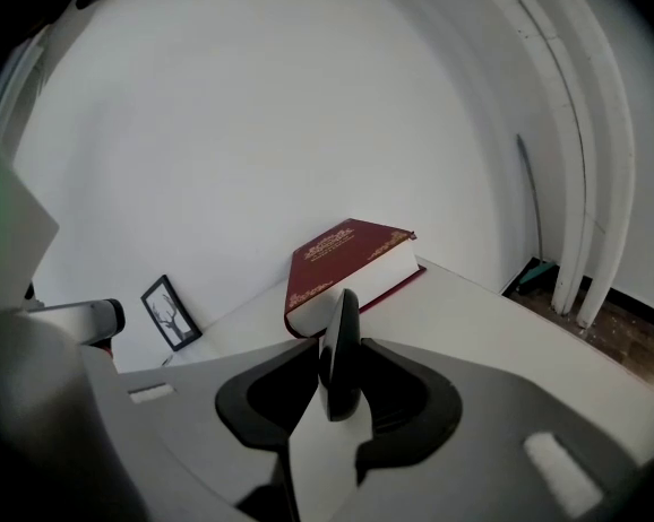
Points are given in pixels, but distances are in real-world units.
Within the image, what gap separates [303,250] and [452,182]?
0.523m

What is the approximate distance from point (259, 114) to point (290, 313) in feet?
1.491

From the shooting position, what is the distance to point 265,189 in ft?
1.260

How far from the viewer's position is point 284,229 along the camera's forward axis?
0.420 metres

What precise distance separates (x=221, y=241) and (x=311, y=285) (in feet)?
1.097

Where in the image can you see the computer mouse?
[342, 309]

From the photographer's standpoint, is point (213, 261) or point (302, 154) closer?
point (302, 154)

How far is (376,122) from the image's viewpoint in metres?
0.367

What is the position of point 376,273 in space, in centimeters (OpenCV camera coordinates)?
(5.2, 1.4, 17.6)

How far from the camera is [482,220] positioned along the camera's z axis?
513mm

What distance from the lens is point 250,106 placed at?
1.028ft

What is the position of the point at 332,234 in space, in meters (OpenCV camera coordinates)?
(0.011, -0.058, 0.367)

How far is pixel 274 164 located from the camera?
1.211 feet

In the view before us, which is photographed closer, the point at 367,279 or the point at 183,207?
the point at 367,279

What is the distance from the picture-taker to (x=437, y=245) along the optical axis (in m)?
0.505

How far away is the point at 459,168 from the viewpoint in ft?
1.434

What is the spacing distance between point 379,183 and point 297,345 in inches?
17.45
